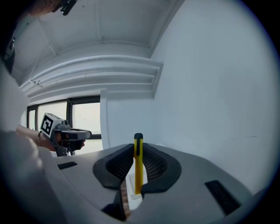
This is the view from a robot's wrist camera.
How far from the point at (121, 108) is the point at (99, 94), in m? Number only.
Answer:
0.611
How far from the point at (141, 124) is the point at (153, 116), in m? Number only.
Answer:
0.303
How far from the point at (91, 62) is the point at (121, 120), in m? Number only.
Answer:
1.035
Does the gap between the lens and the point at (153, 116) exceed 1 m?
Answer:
Yes.
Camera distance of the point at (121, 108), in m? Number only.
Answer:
1.183
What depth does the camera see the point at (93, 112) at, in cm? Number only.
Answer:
126.7
